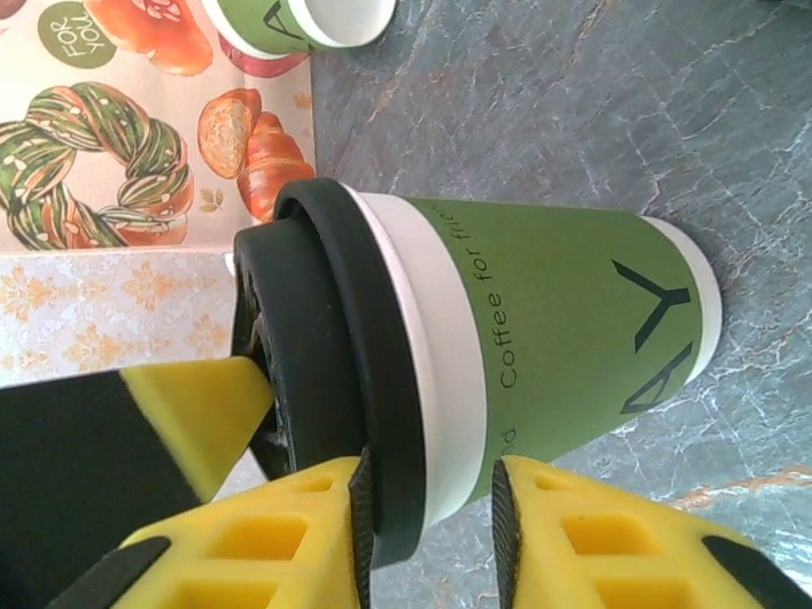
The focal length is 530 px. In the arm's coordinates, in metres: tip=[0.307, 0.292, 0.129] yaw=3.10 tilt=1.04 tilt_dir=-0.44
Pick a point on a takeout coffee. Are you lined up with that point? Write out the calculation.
Takeout coffee: pixel (550, 327)
Going straight down, the gripper lands at: (436, 479)
Gap right in the image: about -0.007 m (measured parallel to the ground, though from here the point appears right of the landing spot)
Gap up in the image: about 0.023 m
Image right, in the arm's axes = (cos(yaw), sin(yaw)) = (cos(3.10), sin(3.10)) = (-0.999, 0.042)
Image up, in the arm's axes = (-sin(yaw), cos(yaw)) = (-0.042, -0.999)
Move = gap right * image right + gap up * image up = -0.007 * (-0.999, 0.042) + 0.023 * (-0.042, -0.999) = (0.006, -0.023) m
Goal = tip + move = (0.307, 0.292) + (0.006, -0.023) = (0.313, 0.269) m
Length of the move = sqrt(0.006^2 + (-0.023)^2) = 0.024 m
Lined up (within 0.02 m)? 0.024 >= 0.02, so no
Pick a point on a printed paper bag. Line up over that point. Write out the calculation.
Printed paper bag: pixel (121, 140)
Going straight down, the gripper lands at: (436, 479)
Gap right in the image: about -0.316 m
Gap up in the image: about 0.098 m
Image right, in the arm's axes = (cos(yaw), sin(yaw)) = (cos(3.10), sin(3.10)) = (-0.999, 0.042)
Image up, in the arm's axes = (-sin(yaw), cos(yaw)) = (-0.042, -0.999)
Move = gap right * image right + gap up * image up = -0.316 * (-0.999, 0.042) + 0.098 * (-0.042, -0.999) = (0.312, -0.111) m
Goal = tip + move = (0.307, 0.292) + (0.312, -0.111) = (0.619, 0.181) m
Length of the move = sqrt(0.312^2 + (-0.111)^2) = 0.331 m
Lined up before moving (within 0.02 m)? 0.331 >= 0.02, so no
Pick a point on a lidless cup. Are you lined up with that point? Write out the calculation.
Lidless cup: pixel (302, 6)
Going straight down, the gripper lands at: (436, 479)
Gap right in the image: about -0.199 m
Gap up in the image: about 0.156 m
Image right, in the arm's axes = (cos(yaw), sin(yaw)) = (cos(3.10), sin(3.10)) = (-0.999, 0.042)
Image up, in the arm's axes = (-sin(yaw), cos(yaw)) = (-0.042, -0.999)
Move = gap right * image right + gap up * image up = -0.199 * (-0.999, 0.042) + 0.156 * (-0.042, -0.999) = (0.192, -0.164) m
Goal = tip + move = (0.307, 0.292) + (0.192, -0.164) = (0.499, 0.128) m
Length of the move = sqrt(0.192^2 + (-0.164)^2) = 0.253 m
Lined up (within 0.02 m)? 0.253 >= 0.02, so no
